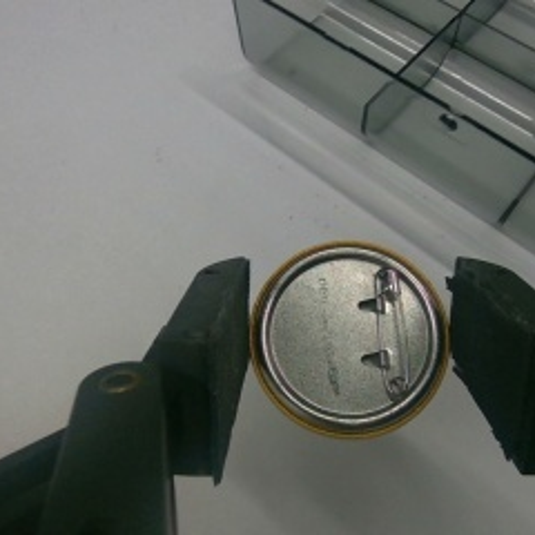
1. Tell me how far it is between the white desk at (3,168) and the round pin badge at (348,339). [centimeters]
16.3cm
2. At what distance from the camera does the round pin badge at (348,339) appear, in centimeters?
9.5cm
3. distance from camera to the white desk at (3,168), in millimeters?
185mm
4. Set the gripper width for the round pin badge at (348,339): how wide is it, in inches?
1.5in
